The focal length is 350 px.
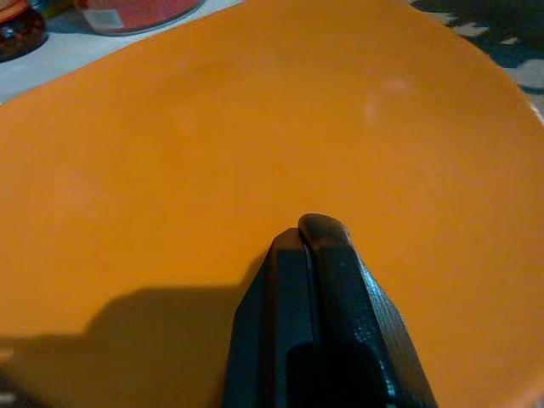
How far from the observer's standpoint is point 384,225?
0.363 feet

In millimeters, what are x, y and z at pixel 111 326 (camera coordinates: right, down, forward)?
(-47, 36, 98)

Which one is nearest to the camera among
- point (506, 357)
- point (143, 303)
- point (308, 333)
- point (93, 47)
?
point (308, 333)

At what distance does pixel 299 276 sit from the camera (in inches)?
2.74

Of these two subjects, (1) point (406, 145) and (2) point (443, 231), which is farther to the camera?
(1) point (406, 145)

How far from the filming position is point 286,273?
2.74 inches

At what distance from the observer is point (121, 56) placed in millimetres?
186

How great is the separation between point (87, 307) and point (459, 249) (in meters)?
0.113

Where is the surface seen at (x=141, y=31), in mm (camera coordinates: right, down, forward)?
(-107, -136, 275)

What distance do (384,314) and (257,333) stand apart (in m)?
0.024

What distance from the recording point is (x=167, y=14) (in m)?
0.272

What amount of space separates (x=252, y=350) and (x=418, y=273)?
2.34 inches

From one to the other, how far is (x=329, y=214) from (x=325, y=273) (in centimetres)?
4.8

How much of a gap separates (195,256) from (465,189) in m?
0.092

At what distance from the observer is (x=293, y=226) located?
11.2 cm

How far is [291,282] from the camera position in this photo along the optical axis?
0.068 meters

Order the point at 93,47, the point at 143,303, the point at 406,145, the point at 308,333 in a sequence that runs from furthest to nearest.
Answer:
the point at 93,47 > the point at 406,145 > the point at 143,303 > the point at 308,333

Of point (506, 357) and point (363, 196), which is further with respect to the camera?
point (363, 196)

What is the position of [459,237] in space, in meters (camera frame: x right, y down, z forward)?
(0.056, 0.011, 0.105)

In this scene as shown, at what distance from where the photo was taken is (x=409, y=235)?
108mm

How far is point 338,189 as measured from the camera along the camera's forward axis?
4.77 inches

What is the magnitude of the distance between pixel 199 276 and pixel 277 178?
1.76 inches
